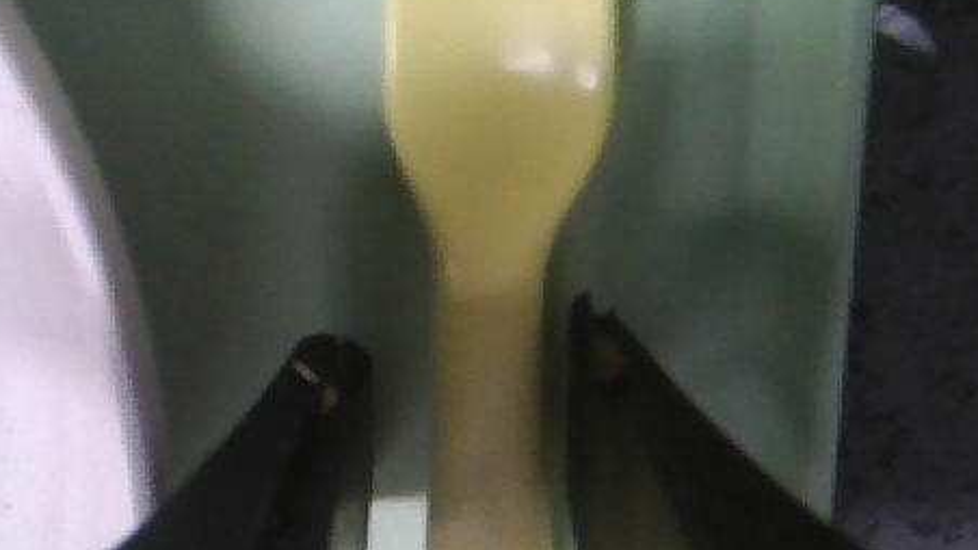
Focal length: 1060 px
In this camera frame, the fingers aim at the fork once they move up.
Compared with the fingertips, the fork sits off to the side by 3 mm right.
The fork lies at roughly 117 mm from the camera.
